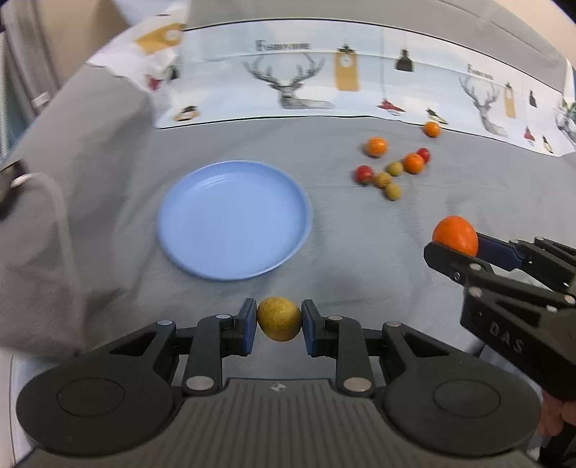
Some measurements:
> what's the real distance the grey cloth seen at (x=108, y=180) to the yellow fruit seen at (x=279, y=318)
About 32.3 centimetres.
> Compare the depth of the grey cloth seen at (x=108, y=180) and the yellow fruit seen at (x=279, y=318). Which is farther?
The grey cloth.
> Tell me the distance from the viewpoint to the point at (x=153, y=194).
About 37.1 centimetres.
> Where along the depth axis is the point at (x=428, y=372), counting from the camera?
About 5.9 centimetres.
> the depth at the point at (x=404, y=223)?
About 36.7 centimetres.
